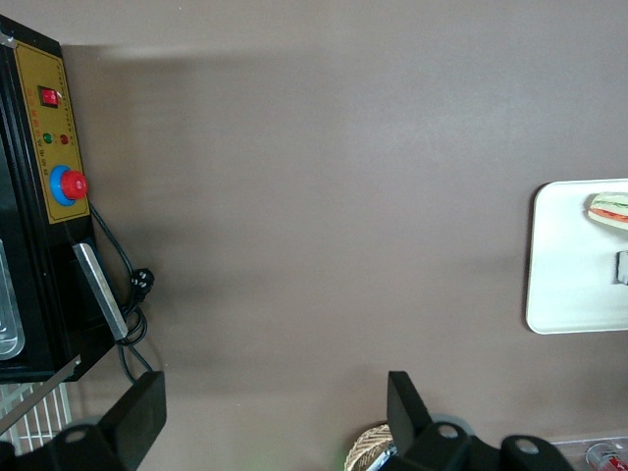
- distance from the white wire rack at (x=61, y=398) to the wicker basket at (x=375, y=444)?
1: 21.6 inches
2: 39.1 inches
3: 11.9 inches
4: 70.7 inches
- 1
